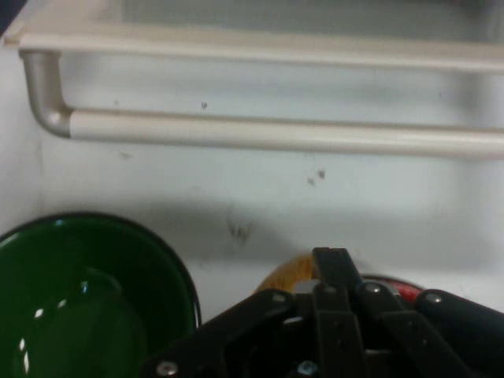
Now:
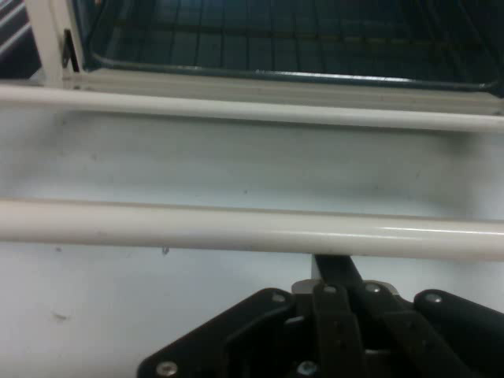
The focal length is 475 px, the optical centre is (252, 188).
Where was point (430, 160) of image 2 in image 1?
[438, 28]
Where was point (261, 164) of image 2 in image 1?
[283, 32]
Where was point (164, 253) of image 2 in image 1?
[202, 109]
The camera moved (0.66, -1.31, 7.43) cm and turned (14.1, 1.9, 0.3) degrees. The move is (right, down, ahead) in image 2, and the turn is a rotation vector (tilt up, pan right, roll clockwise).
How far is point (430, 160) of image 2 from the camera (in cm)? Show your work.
Same point in image 1: (438, 28)
Lens distortion: small
Corrected for the turn = (438, 28) rotated by (-14.1, -1.9, -0.3) degrees = (411, 151)
Parallax in x = 411 - 430 = -19 px
Pixels from centre = 411 - 252 = 159 px
Depth = (focal length * move right - pixels from centre * move ahead) / parallax = (475 * 0.66 - 159 * 7.43) / (-19) = (313.5 - 1181.37) / (-19) = -867.87 / (-19) = 45.7 cm
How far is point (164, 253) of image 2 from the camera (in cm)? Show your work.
Same point in image 1: (202, 109)
Lens distortion: small
Corrected for the turn = (202, 109) rotated by (-14.1, -1.9, -0.3) degrees = (186, 227)
Parallax in y = 227 - 253 = -26 px
Pixels from centre = 227 - 188 = 39 px
Depth = (focal length * move down - pixels from centre * move ahead) / parallax = (475 * (-1.31) - 39 * 7.43) / (-26) = (-622.25 - 289.77) / (-26) = -912.02 / (-26) = 35.1 cm
